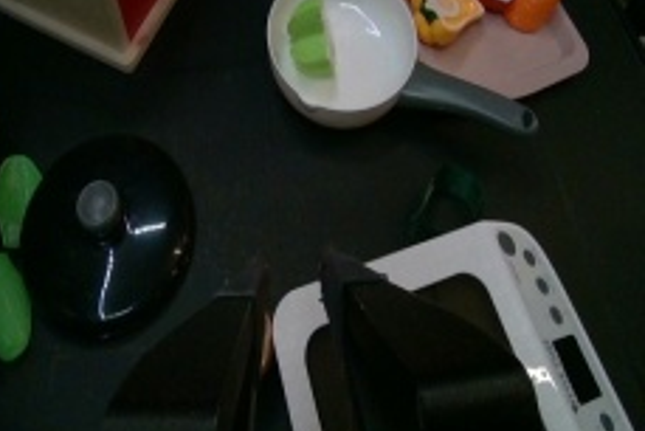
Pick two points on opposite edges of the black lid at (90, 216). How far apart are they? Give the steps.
True size ≈ 10.7 cm
Endpoints: (49, 174), (168, 294)
Size in pixels = √((168 − 49)² + (294 − 174)²) = 169 px
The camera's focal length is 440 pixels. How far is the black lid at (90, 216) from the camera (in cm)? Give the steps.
Depth = focal length × true size ÷ size in pixels = 440 × 10.7 ÷ 169 = 27.9 cm
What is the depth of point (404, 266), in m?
0.28
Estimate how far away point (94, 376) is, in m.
0.27
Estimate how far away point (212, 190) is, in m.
0.33
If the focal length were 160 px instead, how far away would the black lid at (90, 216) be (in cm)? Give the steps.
Depth = focal length × true size ÷ size in pixels = 160 × 10.7 ÷ 169 = 10.1 cm
